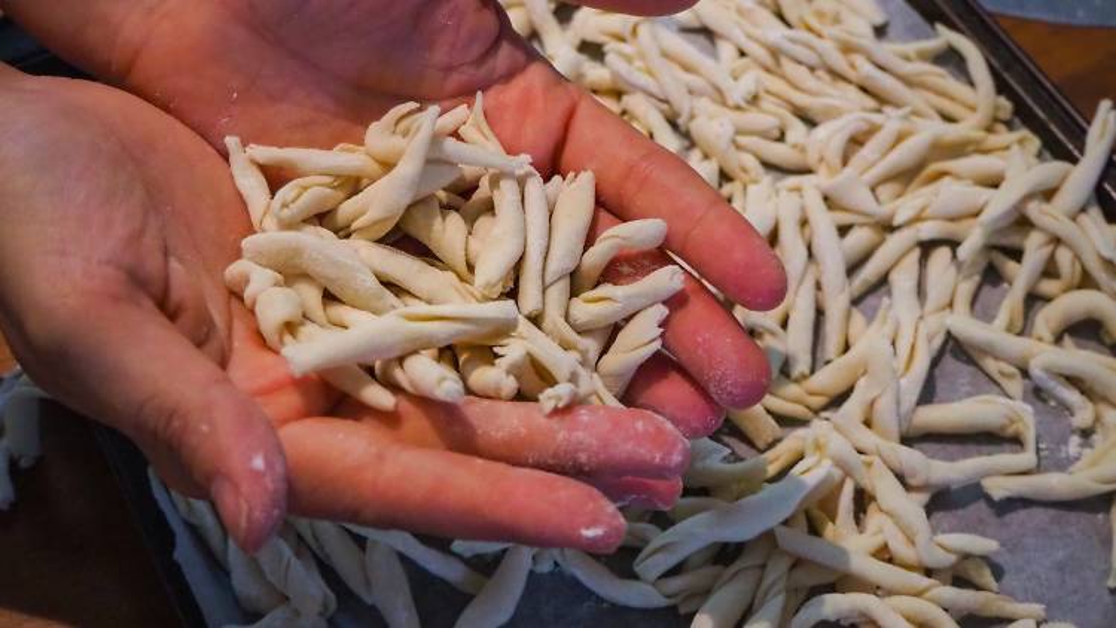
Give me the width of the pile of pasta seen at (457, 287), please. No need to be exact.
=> 10 cm.
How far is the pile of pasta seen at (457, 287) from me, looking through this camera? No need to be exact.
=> 43 cm.
